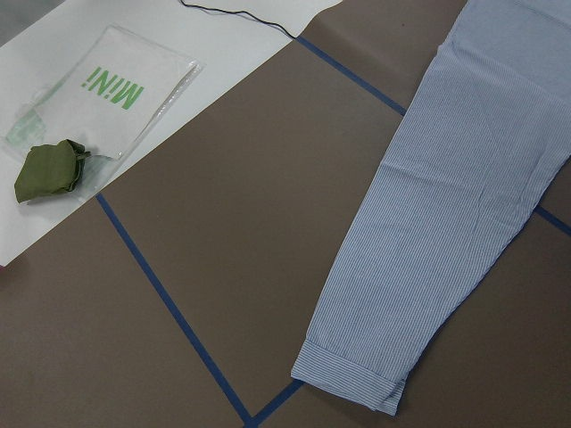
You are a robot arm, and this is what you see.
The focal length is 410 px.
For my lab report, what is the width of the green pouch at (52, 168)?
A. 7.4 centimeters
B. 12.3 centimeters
B
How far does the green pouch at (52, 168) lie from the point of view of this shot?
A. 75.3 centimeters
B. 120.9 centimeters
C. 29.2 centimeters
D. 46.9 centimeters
A
